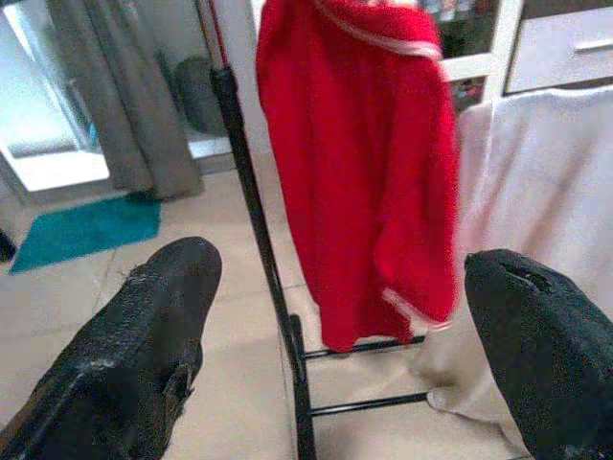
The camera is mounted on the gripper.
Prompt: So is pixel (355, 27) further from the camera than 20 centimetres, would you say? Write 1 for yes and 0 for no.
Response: 1

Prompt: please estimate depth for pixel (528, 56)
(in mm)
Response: About 1101 millimetres

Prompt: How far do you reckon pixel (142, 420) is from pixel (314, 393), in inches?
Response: About 35.0 inches

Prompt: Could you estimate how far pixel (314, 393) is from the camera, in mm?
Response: About 885 millimetres

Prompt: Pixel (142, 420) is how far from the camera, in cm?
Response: About 6.4 centimetres

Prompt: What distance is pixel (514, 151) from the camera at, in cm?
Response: About 36.9 centimetres

